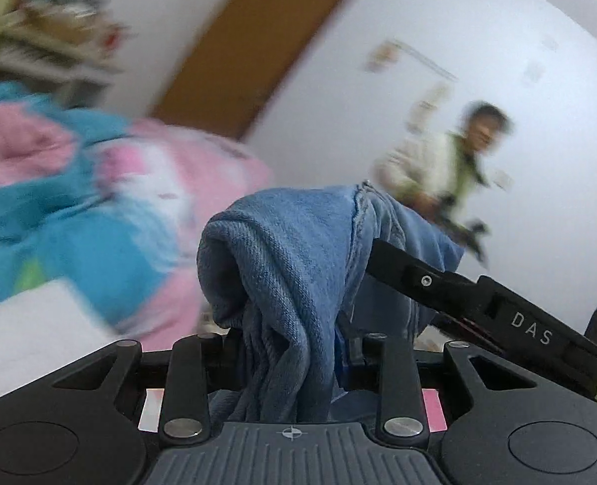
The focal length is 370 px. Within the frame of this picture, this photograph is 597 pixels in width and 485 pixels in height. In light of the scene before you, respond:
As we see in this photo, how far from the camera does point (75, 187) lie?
38.6 cm

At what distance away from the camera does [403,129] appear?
79.31 inches

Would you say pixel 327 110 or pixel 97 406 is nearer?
pixel 97 406

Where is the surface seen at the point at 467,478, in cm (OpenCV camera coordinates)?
(2.8, 3.8, 4.7)

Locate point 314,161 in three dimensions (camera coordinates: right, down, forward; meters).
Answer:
(0.095, -0.469, 2.151)

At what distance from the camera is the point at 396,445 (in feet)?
0.19

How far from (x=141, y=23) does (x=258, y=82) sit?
0.85 meters

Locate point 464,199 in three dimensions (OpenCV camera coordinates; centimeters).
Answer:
(93.2, -23.9, 194.4)

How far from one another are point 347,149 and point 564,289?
60.99 inches

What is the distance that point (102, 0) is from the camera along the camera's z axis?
59.19 inches

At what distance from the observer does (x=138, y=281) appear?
0.41 m

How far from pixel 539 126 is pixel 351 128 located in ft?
3.76

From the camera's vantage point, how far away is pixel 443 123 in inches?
77.00

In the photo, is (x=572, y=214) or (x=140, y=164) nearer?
(x=140, y=164)

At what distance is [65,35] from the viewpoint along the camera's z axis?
1210 mm

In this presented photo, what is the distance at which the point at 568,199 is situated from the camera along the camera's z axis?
175.6 centimetres

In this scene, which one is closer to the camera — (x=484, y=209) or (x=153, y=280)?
(x=153, y=280)

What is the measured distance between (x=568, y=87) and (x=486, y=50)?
58.4cm

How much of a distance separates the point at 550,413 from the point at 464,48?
2.36 m

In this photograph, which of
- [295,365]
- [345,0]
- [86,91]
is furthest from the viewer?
[345,0]

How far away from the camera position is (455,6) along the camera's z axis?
72.57 inches

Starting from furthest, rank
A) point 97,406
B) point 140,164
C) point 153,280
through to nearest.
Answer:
point 140,164
point 153,280
point 97,406

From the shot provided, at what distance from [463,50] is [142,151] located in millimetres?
2038
